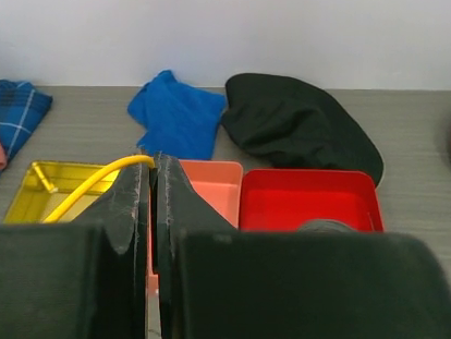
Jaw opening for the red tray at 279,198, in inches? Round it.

3 in

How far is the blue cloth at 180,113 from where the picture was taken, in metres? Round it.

0.76 m

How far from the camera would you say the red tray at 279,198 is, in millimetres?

663 mm

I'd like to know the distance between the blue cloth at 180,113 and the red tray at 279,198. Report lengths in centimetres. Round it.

22 cm

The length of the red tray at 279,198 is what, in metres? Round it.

0.19 m

